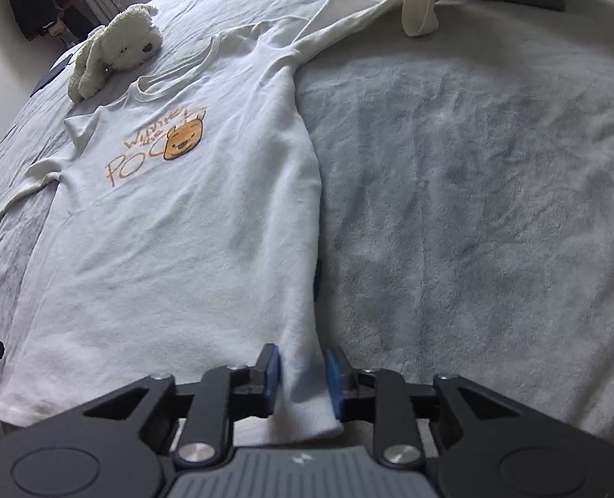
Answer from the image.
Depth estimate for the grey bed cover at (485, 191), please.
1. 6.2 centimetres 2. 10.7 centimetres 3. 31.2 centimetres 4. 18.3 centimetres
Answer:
4. 18.3 centimetres
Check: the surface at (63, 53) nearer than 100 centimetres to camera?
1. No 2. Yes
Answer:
1. No
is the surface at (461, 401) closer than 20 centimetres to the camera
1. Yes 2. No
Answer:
1. Yes
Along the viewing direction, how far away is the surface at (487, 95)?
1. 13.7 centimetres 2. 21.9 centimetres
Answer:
2. 21.9 centimetres
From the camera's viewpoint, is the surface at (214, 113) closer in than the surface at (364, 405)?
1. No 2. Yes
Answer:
1. No
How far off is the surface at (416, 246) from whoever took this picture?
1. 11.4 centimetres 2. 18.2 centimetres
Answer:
2. 18.2 centimetres
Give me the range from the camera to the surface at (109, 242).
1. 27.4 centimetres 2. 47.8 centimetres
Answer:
1. 27.4 centimetres
